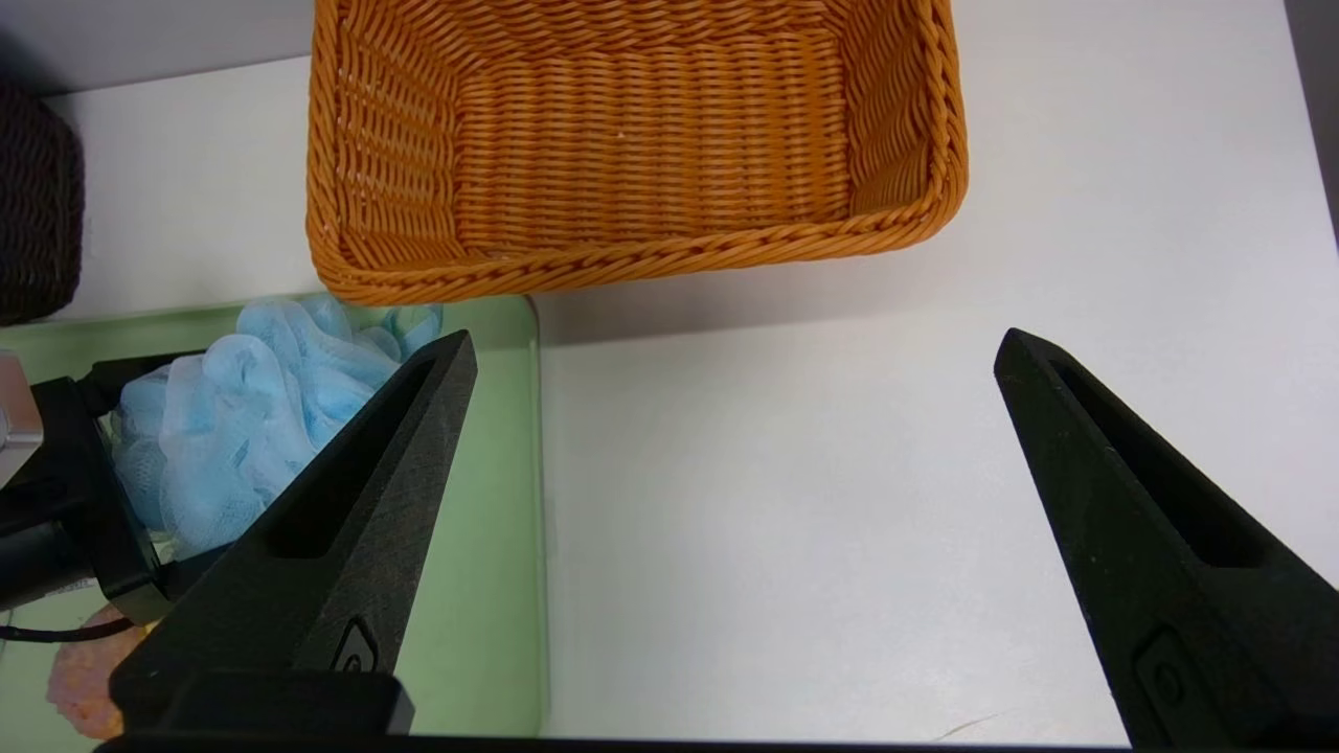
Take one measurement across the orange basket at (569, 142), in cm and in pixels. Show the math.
Actual span: about 29.7 cm
Edges: (309, 152), (966, 152)
Span in pixels = 966 - 309 = 657 px
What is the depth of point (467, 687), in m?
0.358
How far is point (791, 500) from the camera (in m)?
0.351
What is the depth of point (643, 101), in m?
0.390
